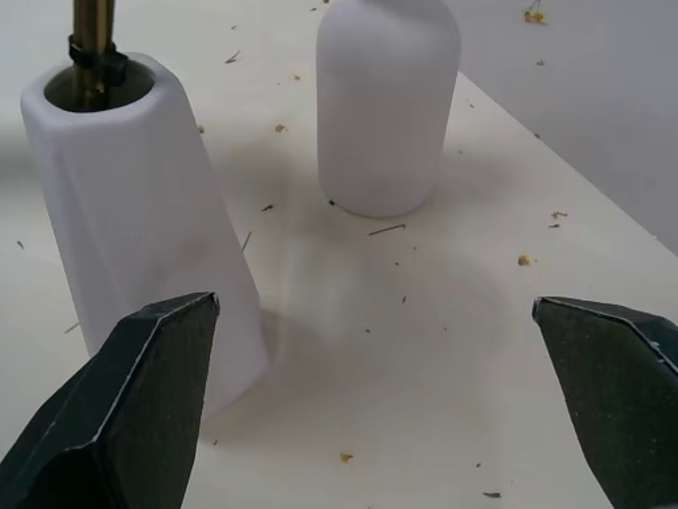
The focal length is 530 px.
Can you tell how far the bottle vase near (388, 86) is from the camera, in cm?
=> 26.2 centimeters, roughly.
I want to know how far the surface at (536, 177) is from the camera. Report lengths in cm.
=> Close to 36.2 centimeters.
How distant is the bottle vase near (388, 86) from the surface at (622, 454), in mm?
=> Looks like 218 millimeters.
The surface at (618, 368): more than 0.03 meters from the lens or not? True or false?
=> True
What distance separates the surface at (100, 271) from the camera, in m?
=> I'd estimate 0.168 meters.
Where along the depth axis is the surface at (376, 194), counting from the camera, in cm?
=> Close to 30.5 centimeters.
